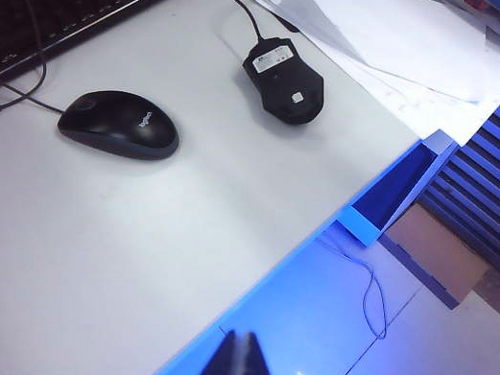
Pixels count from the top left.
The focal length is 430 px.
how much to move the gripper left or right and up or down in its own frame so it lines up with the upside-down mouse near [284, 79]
0.006 metres to the right, then 0.067 metres down.

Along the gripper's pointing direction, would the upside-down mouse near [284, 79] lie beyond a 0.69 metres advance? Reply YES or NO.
NO.

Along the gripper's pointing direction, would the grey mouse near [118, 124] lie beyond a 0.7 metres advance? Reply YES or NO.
NO.

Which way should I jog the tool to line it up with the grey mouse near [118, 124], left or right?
left

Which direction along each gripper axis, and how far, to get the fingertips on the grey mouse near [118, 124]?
0.145 metres to the left, then 0.082 metres down, then 0.301 metres forward.

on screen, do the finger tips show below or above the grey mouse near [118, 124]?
Below.

